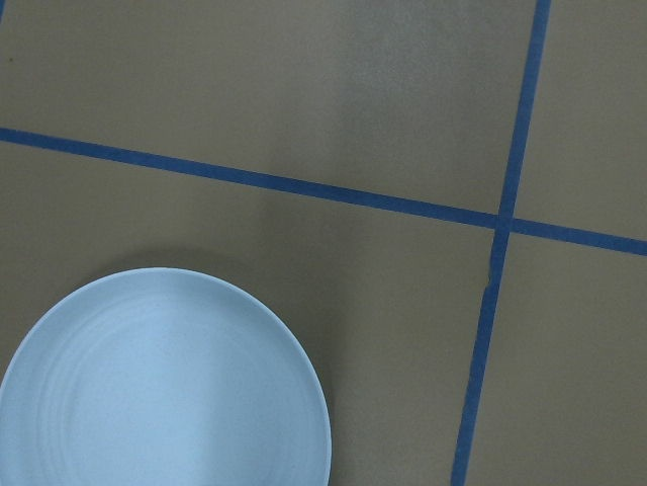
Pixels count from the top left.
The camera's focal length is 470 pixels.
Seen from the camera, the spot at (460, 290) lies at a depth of 32 cm.
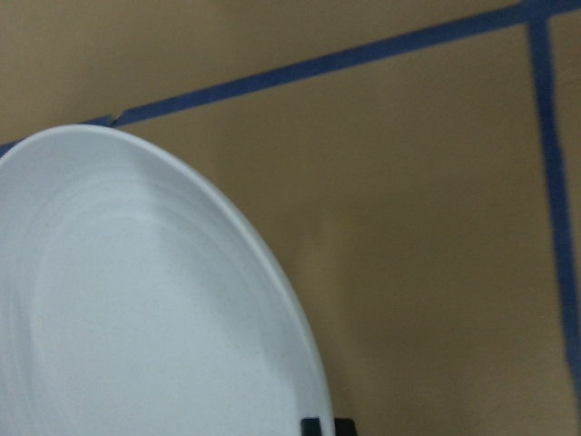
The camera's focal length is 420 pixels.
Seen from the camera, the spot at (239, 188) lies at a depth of 27 cm.
